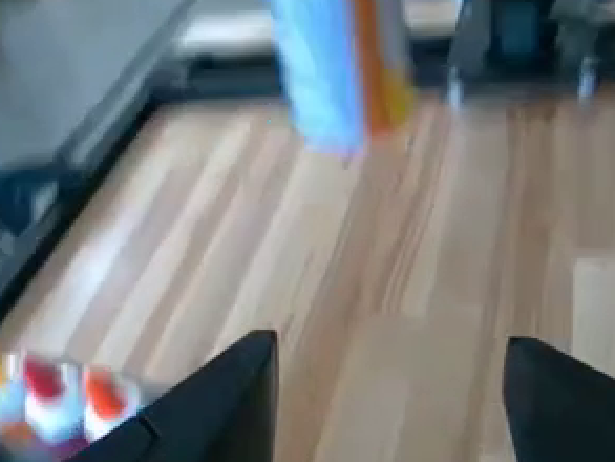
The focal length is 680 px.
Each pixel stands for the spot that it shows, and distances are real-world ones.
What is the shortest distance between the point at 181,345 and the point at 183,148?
0.801 ft

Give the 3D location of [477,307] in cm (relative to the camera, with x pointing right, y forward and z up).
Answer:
(10.5, 41.6, -4.8)

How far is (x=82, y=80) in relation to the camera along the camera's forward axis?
2.862 metres

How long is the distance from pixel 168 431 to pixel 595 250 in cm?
40.6

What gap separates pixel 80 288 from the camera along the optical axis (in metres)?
0.533

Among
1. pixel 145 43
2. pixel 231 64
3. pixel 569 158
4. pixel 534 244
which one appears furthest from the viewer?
pixel 145 43

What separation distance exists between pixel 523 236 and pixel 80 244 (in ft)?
1.167

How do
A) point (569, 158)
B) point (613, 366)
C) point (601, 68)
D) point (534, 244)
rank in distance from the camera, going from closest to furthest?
point (613, 366) < point (534, 244) < point (569, 158) < point (601, 68)

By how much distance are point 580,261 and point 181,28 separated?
9.247 ft

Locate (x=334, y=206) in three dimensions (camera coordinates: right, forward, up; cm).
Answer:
(2.1, 52.4, 1.8)

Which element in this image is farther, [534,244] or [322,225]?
[322,225]

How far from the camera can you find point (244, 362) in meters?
0.092

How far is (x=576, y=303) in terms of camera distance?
0.399 meters

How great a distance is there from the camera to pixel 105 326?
49.2 centimetres

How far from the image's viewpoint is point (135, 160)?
64.9cm

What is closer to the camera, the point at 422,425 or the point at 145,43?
the point at 422,425

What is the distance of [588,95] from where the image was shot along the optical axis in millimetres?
547

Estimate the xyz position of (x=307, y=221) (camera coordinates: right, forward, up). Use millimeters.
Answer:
(1, 520, 7)

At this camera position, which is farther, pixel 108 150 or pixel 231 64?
pixel 231 64

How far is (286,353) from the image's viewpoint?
0.429m

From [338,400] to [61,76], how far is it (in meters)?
2.864

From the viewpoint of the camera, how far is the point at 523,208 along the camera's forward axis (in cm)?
47.0

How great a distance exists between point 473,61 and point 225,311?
30.2 cm
